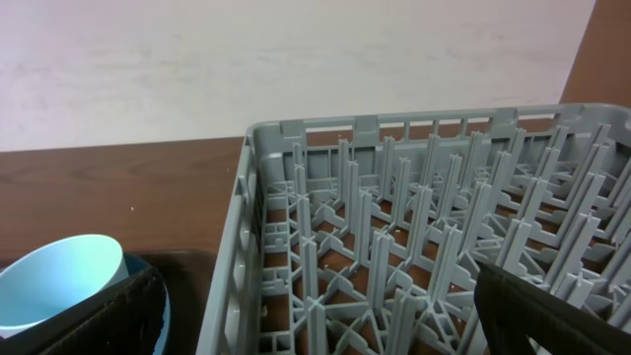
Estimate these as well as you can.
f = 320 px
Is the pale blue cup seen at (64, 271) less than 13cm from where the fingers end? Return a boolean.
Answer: false
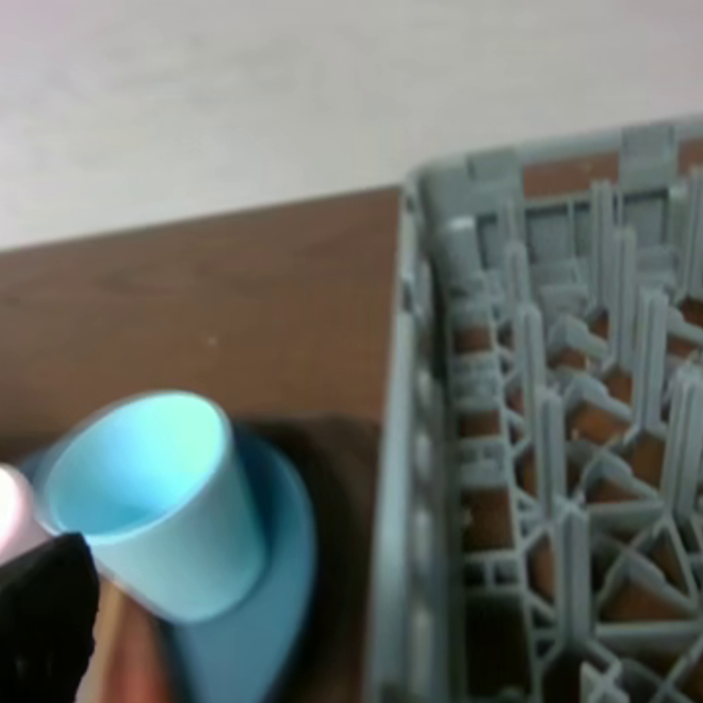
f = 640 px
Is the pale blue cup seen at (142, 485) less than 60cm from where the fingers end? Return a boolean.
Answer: true
